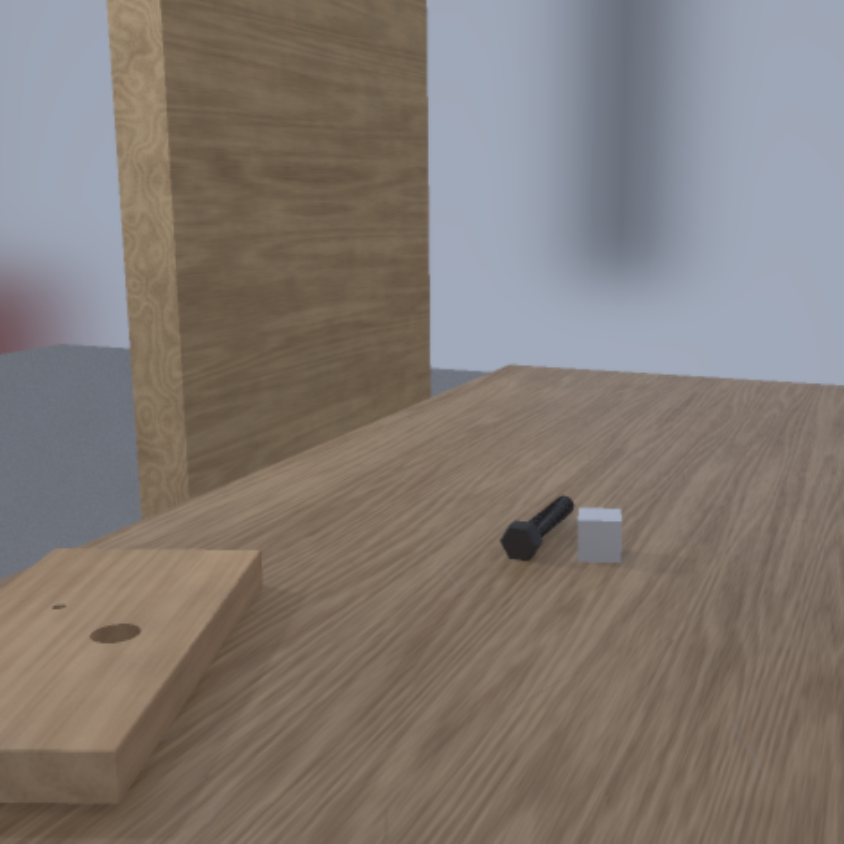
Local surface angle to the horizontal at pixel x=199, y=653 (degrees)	89 deg
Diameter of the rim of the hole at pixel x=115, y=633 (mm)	16 mm
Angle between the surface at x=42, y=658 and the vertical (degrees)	90 deg
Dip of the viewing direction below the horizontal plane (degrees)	12 deg
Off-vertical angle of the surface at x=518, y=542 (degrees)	0 deg
